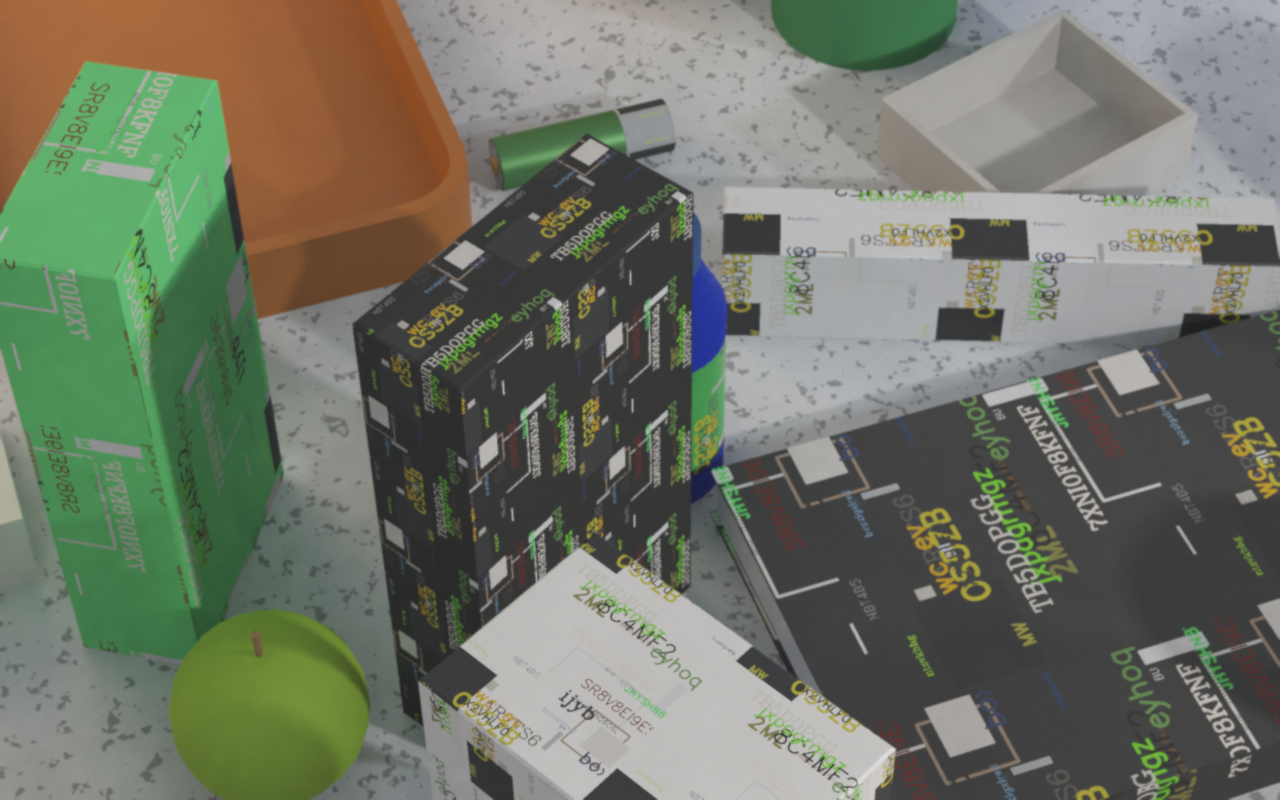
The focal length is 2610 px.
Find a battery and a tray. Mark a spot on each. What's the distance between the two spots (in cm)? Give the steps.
Battery: pixel (610, 126), depth ≈ 100.5 cm
Tray: pixel (1038, 120), depth ≈ 103.0 cm
Difference in the image plane ≈ 16.8 cm
Depth difference = 103.0 - 100.5 = 2.5 cm
Distance = √(difference in the image plane² + depth difference²) = √(16.8² + 2.5²) = 17.0 cm
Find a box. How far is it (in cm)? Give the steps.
Location: (994, 265)
Edge pixels: (999, 341), (1002, 193)
Apparent size = √((1002 - 999)² + (341 - 193)²) = 148 px
Physical size ≈ 5.4 cm
Depth = focal length · physical size / apparent size = 2610 · 5.4 / 148 = 95.2 cm
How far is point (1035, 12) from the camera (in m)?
1.079
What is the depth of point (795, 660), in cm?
85.1
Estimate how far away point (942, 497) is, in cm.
87.5
